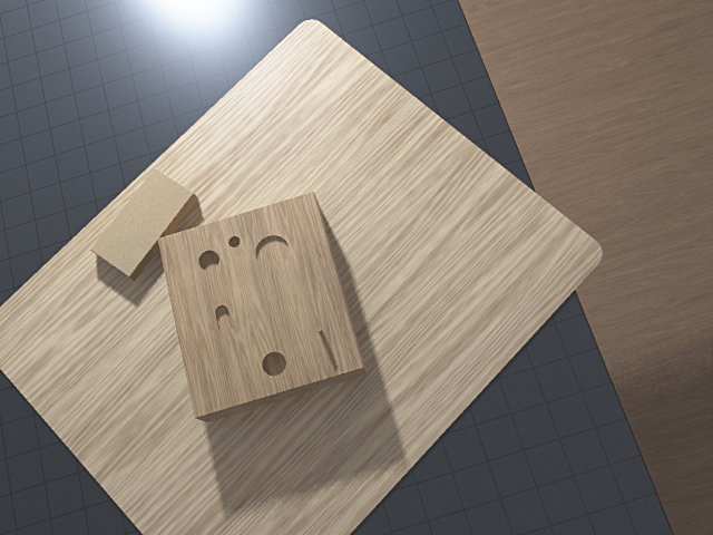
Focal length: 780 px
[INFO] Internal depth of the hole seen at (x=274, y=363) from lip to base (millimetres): 10
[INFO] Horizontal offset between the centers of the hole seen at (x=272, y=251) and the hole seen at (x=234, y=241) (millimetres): 43
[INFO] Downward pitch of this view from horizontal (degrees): 72
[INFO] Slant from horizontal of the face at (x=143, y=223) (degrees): 0
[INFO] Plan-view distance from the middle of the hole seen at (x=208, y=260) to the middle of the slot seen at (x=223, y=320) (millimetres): 67
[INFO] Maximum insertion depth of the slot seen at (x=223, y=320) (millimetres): 4
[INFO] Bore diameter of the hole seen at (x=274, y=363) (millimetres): 24
